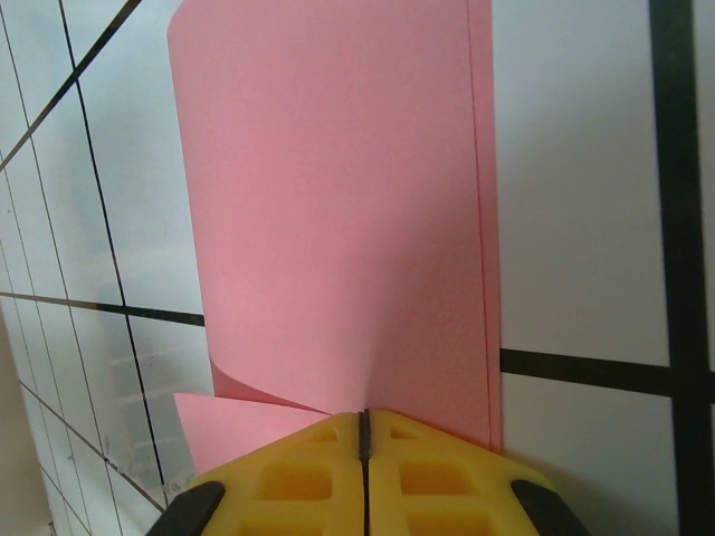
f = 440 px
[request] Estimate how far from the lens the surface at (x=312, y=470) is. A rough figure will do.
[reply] Around 7 cm.
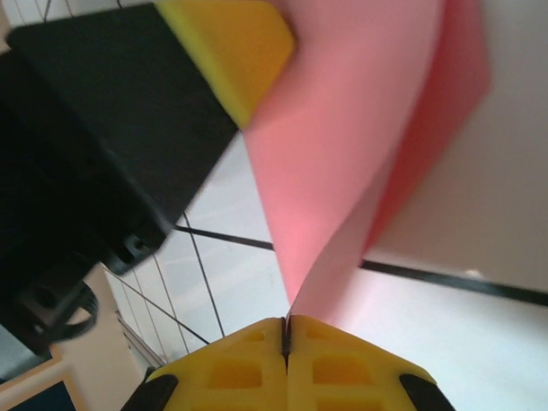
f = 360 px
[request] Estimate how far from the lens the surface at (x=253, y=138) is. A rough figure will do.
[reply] Around 15 cm.
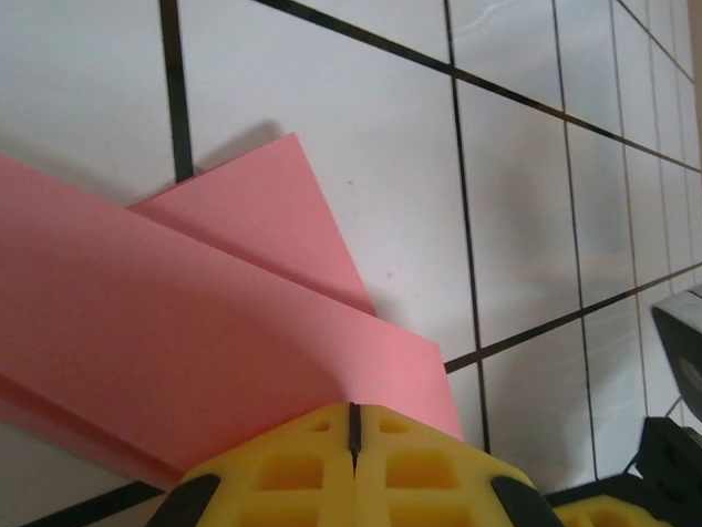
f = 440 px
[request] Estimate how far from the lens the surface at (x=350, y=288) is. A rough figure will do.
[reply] Around 11 cm.
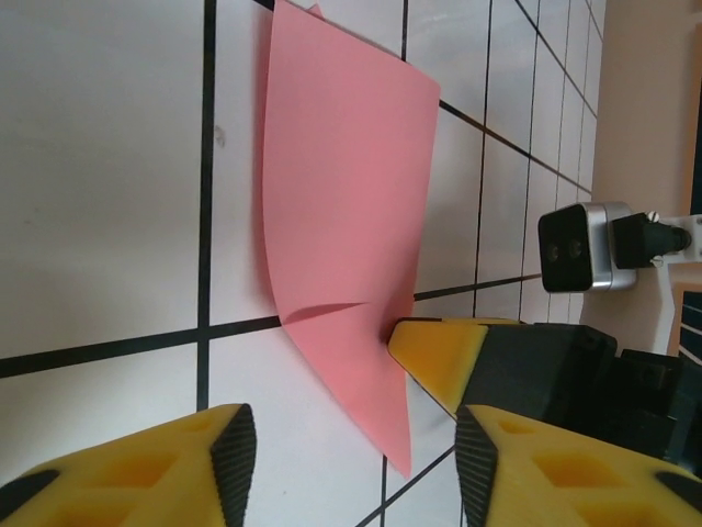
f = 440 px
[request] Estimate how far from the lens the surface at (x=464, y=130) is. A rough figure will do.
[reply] Around 25 cm.
